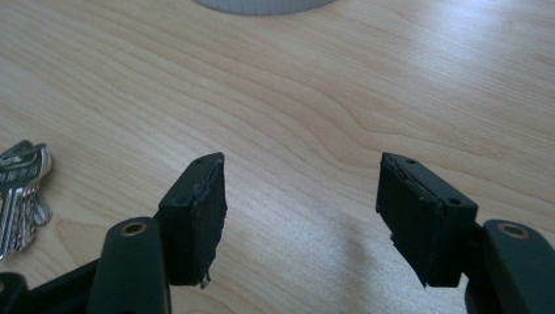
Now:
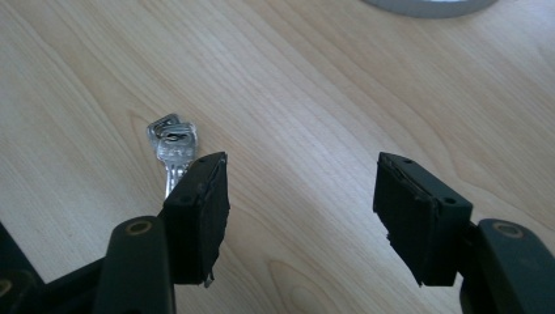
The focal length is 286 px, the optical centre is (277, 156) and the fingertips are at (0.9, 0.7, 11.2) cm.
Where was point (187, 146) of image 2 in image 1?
[32, 165]
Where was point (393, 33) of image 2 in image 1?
[264, 29]
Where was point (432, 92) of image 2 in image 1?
[314, 63]
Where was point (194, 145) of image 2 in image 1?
[40, 163]
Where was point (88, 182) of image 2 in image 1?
out of view
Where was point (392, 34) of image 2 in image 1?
[261, 30]
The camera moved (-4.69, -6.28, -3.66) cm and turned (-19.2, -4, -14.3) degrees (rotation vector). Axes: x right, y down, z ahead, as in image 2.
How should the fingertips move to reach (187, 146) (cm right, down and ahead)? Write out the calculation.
Match in image 1: (32, 165)
Lens distortion: small
With the camera's turn undone = (32, 165) rotated by (19.2, 4, 14.3) degrees = (64, 8)
Shift in y = 8 - 146 = -138 px
Pixels from centre = 8 - 156 = -148 px
Depth = (focal length × move down - pixels from centre × move ahead) / shift = (286 × (-6.28) - (-148) × (-3.66)) / (-138) = (-1796.08 - 541.68) / (-138) = -2337.76 / (-138) = 16.9 cm
Right of the camera = (x - centre x) × depth / focal length = (187 - 277) × 16.9 / 286 = -5.3 cm
Down from the camera = (y - centre y) × depth / focal length = (146 - 156) × 16.9 / 286 = -0.6 cm
Offset = (right, down, depth) - fingertips = (-5.3, -0.6, 16.9) - (0.9, 0.7, 11.2) = (-6.2, -1.3, 5.7) cm
Between the fingers? no
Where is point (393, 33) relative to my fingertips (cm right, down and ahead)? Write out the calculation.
Match in image 1: (264, 29)
Lens distortion: small
With the camera's turn undone = (264, 29) rotated by (19.2, 4, 14.3) degrees = (337, -108)
Shift in y = -108 - 33 = -141 px
Pixels from centre = -108 - 156 = -264 px
Depth = (focal length × move down - pixels from centre × move ahead) / shift = (286 × (-6.28) - (-264) × (-3.66)) / (-141) = (-1796.08 - 966.24) / (-141) = -2762.32 / (-141) = 19.6 cm
Right of the camera ≈ 8.1 cm
Down from the camera ≈ -8.5 cm
Offset = (right, down, depth) - fingertips = (8.1, -8.5, 19.6) - (0.9, 0.7, 11.2) = (7.2, -9.2, 8.4) cm
Between the fingers? no
